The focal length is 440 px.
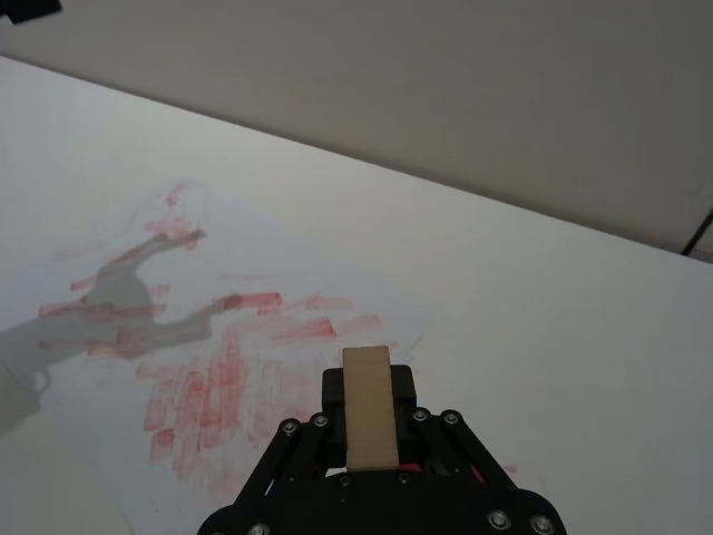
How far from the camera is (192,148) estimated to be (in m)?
0.45

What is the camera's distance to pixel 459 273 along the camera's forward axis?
329mm

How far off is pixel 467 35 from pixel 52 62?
568 mm

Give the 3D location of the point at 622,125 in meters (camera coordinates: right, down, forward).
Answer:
(0.199, -0.107, 0.327)

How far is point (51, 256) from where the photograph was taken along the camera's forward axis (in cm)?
35.3

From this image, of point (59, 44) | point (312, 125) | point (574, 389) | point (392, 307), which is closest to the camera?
point (574, 389)

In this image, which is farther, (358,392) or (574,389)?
(574,389)

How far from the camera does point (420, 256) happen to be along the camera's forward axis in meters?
0.34

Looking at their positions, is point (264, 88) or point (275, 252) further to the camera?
point (264, 88)

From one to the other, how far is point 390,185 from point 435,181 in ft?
0.21

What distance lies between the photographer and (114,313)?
31.3 centimetres

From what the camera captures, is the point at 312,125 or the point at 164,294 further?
the point at 312,125

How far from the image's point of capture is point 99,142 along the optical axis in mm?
460

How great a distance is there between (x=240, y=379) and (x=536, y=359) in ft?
0.62

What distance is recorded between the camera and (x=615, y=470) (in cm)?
23.4

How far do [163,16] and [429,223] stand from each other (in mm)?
370

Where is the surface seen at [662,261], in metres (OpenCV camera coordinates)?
(0.229, -0.005, 0.327)

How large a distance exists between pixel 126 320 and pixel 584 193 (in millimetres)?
377

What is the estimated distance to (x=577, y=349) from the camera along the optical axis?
28.5 cm

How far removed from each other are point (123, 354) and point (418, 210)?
0.25m

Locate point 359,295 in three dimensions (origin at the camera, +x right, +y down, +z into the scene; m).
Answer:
(0.000, 0.021, 0.319)

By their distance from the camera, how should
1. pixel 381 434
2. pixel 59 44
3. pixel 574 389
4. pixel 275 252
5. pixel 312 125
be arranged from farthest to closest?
pixel 59 44 → pixel 312 125 → pixel 275 252 → pixel 574 389 → pixel 381 434

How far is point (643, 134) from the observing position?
1.062 ft
